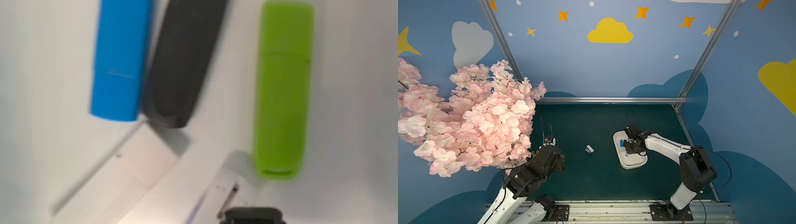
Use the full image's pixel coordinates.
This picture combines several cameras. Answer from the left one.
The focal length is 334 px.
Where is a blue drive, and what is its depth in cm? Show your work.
Position in the image: (123, 35)
Opposite edges: (97, 30), (150, 36)
Apparent span = sqrt((150 - 97)^2 + (36 - 30)^2) = 53 px
True span: about 1.8 cm
Distance from the camera = focal length * true span / apparent span = 334 * 1.8 / 53 = 11.3 cm
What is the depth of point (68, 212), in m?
0.130
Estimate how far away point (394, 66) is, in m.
0.123
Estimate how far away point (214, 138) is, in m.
0.131
